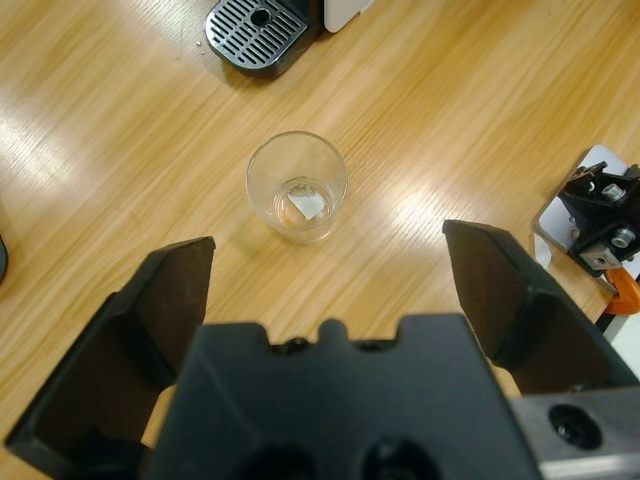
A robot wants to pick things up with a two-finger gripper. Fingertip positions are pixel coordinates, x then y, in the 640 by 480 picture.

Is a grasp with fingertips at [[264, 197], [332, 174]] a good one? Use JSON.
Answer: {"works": false, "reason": "too_narrow"}

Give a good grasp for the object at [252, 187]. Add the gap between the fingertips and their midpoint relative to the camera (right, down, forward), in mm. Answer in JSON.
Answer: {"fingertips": [[243, 202], [352, 169]], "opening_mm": 90, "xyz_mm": [-22, -58, 235]}

